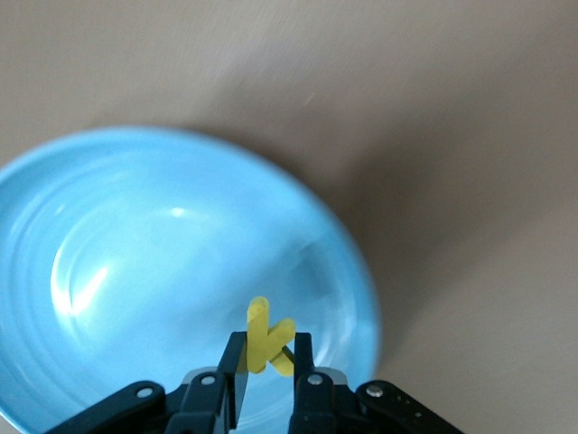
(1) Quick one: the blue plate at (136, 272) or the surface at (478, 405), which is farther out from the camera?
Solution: the surface at (478, 405)
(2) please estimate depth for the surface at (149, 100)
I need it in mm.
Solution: around 151 millimetres
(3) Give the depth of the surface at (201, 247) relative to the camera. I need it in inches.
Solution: around 6.6 inches
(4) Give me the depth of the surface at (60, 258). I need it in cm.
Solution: around 17.1 centimetres
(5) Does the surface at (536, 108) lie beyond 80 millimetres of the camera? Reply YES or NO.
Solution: YES
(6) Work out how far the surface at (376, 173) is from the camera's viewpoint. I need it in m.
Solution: around 0.160 metres
